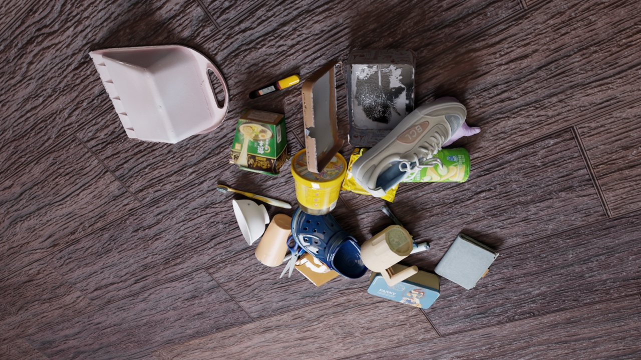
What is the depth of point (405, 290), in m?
1.13
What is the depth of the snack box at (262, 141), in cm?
97.2
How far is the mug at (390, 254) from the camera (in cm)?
107.2
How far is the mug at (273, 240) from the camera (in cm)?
115.6
